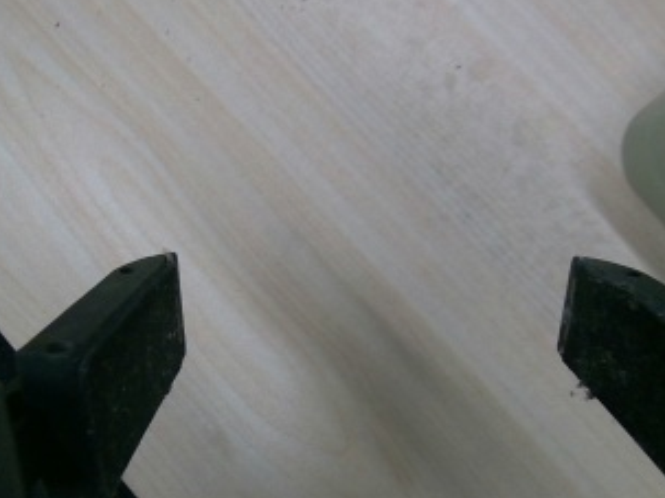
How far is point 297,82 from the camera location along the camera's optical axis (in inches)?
6.38

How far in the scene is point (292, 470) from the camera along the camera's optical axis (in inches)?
6.03

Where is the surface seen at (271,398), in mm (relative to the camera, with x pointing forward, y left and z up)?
(155, 20, -49)

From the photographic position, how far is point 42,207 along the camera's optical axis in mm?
161

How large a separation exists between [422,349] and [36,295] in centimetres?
13.1

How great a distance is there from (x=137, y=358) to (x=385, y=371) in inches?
3.69

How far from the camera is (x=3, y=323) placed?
15.9 cm

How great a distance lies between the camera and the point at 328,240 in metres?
0.158

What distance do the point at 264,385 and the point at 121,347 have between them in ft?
0.289

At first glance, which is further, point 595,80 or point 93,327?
point 595,80

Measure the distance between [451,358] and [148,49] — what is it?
0.147 metres

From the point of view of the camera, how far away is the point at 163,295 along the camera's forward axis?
89 millimetres

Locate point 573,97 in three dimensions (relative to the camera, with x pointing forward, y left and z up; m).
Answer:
(0.159, -0.081, 0.051)

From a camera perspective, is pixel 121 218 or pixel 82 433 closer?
pixel 82 433

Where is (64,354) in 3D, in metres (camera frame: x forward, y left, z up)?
(0.062, 0.035, -0.014)

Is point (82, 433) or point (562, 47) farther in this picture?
point (562, 47)

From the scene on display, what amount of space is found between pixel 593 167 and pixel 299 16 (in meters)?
0.111

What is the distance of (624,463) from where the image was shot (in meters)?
0.150

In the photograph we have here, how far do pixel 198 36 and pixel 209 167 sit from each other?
4.7 cm

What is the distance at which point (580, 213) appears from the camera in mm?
156

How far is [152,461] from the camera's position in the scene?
155 millimetres
